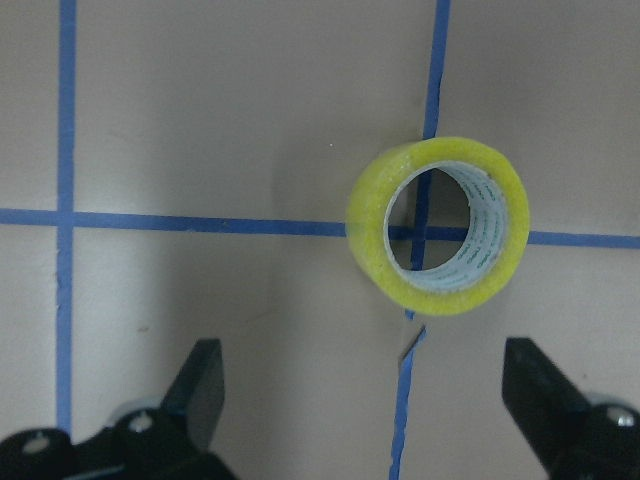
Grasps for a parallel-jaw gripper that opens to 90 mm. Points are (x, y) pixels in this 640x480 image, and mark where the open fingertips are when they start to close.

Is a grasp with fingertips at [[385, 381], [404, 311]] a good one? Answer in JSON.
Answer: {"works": false, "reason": "misses"}

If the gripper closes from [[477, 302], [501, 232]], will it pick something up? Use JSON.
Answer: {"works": false, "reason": "finger_hits_object"}

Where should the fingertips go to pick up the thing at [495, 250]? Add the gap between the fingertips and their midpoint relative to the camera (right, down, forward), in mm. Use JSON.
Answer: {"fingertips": [[400, 314], [419, 256]], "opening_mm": 43, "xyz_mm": [57, 33, 324]}

